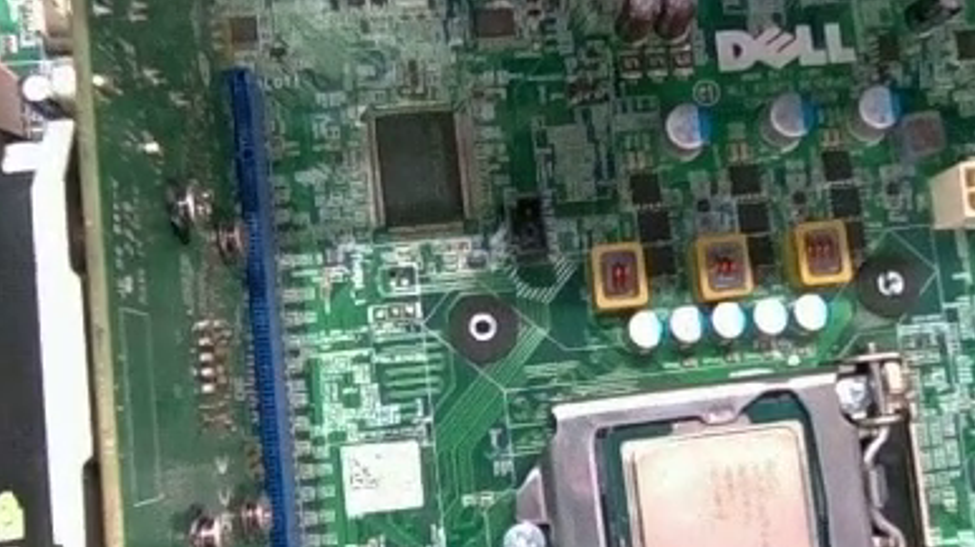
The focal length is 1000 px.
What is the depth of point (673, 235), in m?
0.180
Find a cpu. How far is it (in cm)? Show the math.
Position in the image: (726, 525)
Endpoints: (632, 526), (810, 504)
Span in pixels = √((810 − 632)² + (526 − 504)²) = 179 px
Physical span ≈ 3.1 cm
Depth = focal length × physical span / span in pixels = 1000 × 3.1 / 179 = 17.3 cm
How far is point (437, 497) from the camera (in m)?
0.171
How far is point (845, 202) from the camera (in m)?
0.184
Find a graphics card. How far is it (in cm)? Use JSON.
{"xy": [18, 530], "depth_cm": 9.7}
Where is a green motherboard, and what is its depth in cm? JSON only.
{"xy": [547, 228], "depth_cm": 17.7}
